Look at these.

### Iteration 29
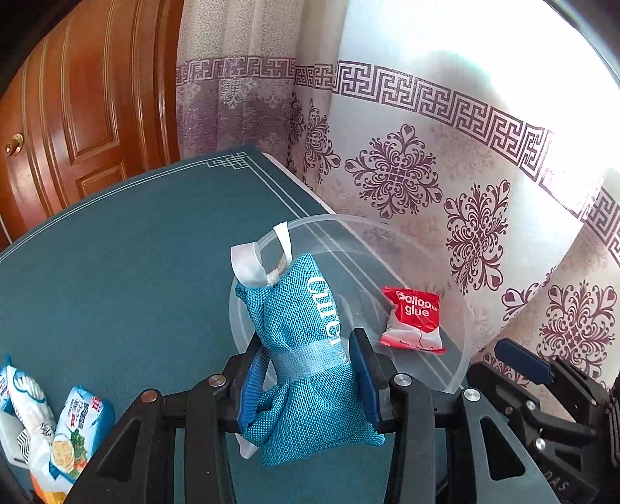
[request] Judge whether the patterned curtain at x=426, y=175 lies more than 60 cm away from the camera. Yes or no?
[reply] no
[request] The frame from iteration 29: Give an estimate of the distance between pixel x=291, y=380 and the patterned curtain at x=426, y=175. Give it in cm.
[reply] ~30.2 cm
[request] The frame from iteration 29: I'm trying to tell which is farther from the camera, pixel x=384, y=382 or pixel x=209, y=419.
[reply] pixel x=384, y=382

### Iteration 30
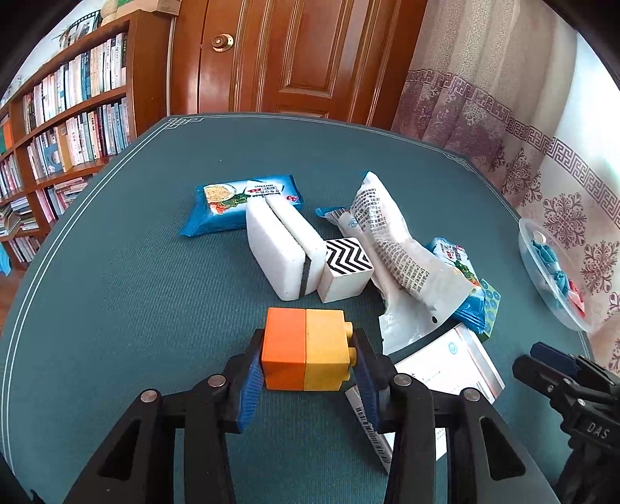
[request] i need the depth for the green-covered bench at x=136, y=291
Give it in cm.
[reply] ~13.8 cm
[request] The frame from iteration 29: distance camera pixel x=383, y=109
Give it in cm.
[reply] ~23.0 cm
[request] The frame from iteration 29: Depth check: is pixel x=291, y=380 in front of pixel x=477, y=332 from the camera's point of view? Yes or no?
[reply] yes
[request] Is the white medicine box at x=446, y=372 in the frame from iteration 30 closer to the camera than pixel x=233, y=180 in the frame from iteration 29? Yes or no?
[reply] yes
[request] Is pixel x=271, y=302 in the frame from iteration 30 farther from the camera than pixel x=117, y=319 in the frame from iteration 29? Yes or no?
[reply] no
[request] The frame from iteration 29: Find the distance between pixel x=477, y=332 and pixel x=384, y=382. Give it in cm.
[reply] ~18.9 cm
